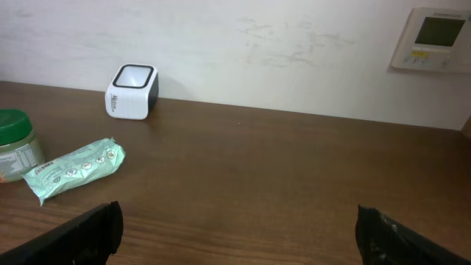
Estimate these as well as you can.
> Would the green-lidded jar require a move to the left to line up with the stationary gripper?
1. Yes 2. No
2. No
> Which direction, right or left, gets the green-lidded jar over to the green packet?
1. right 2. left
1. right
